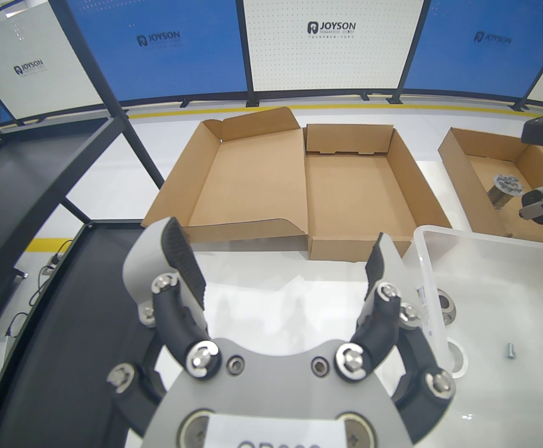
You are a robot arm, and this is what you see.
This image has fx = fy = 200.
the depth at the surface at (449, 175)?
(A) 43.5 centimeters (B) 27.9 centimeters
A
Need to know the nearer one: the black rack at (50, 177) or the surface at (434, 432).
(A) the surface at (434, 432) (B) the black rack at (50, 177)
A
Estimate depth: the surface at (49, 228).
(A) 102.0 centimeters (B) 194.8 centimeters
A
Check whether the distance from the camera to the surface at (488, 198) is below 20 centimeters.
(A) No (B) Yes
A
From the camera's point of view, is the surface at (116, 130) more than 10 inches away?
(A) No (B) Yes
B
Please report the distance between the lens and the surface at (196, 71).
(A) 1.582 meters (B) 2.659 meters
A
